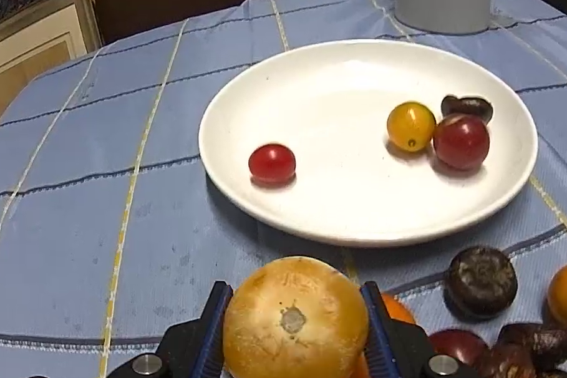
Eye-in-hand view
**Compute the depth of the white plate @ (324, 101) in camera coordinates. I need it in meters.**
The depth is 0.339 meters.

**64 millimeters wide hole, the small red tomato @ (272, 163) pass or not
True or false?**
true

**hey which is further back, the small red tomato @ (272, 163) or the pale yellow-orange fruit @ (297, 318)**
It would be the small red tomato.

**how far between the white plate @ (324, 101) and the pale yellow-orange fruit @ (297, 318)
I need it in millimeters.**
Approximately 273 millimeters.

